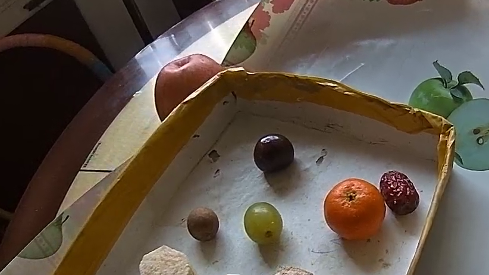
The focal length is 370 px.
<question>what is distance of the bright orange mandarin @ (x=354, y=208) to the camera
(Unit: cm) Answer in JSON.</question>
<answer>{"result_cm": 20.0}</answer>
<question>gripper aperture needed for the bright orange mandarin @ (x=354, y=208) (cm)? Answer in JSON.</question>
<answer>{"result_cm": 3.5}</answer>
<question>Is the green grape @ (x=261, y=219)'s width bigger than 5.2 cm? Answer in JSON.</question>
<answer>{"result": false}</answer>
